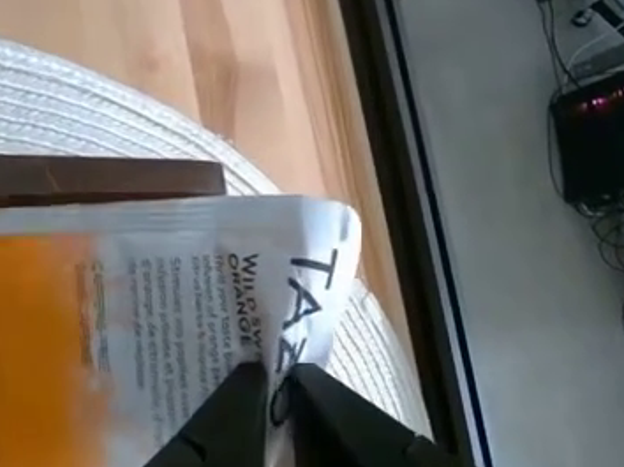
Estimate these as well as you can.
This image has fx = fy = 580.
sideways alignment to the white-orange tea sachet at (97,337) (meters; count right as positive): -0.03
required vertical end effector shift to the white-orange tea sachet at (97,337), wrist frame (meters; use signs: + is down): -0.01
